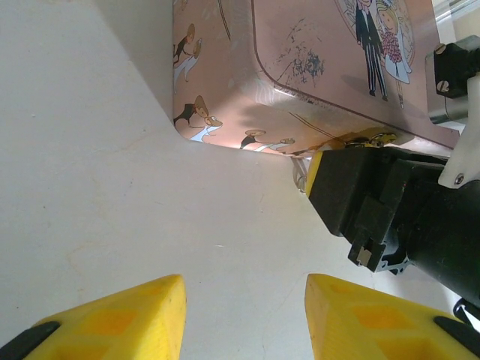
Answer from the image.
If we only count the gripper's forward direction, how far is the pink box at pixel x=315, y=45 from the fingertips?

9.5cm

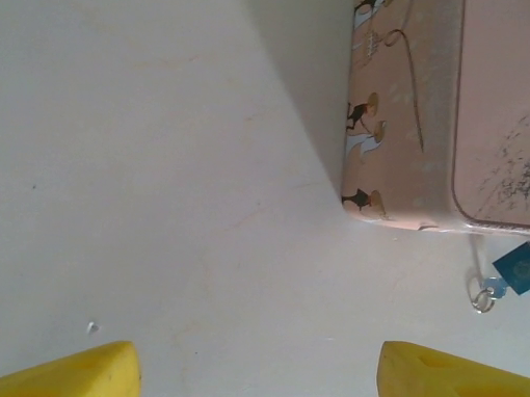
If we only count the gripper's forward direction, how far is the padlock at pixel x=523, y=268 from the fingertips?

13.7cm

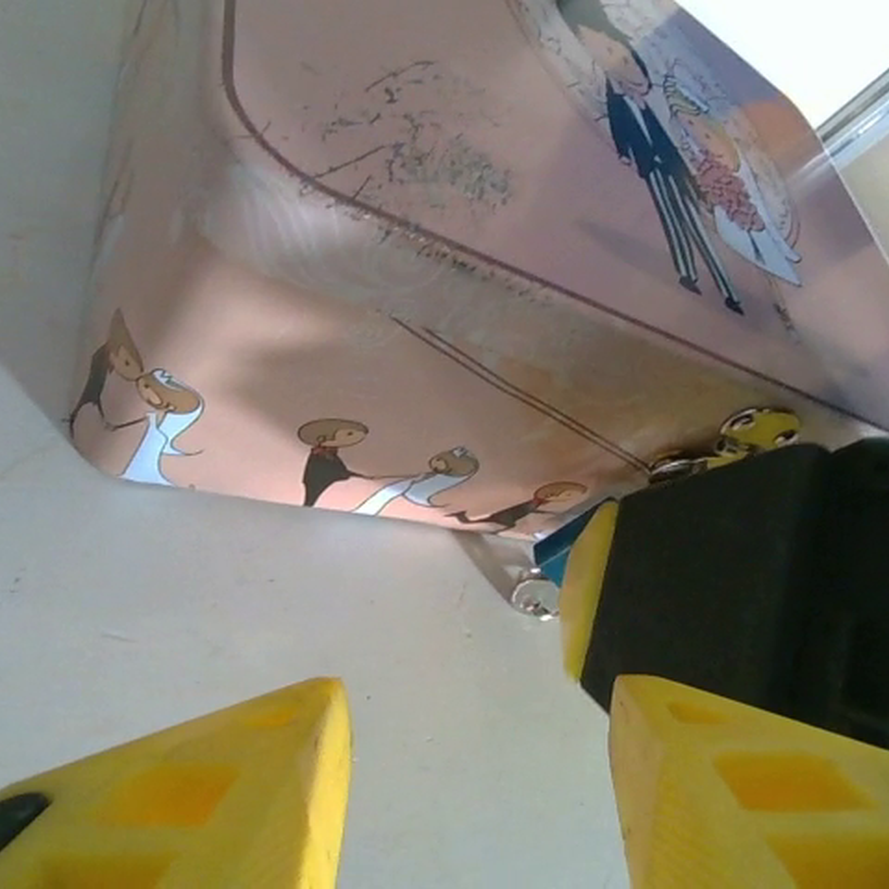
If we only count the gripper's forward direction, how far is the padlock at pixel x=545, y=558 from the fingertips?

9.2cm

